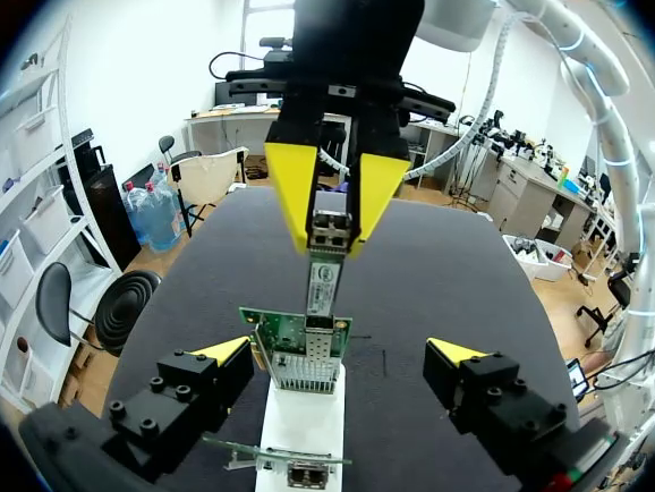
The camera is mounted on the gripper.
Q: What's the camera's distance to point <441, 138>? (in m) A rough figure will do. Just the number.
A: 2.24
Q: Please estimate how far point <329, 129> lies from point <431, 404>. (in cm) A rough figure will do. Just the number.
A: 223
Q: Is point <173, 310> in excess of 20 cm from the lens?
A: Yes.
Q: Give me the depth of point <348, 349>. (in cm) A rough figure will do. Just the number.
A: 27
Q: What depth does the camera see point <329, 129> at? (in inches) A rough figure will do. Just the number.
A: 80
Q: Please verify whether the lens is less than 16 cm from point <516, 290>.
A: No.
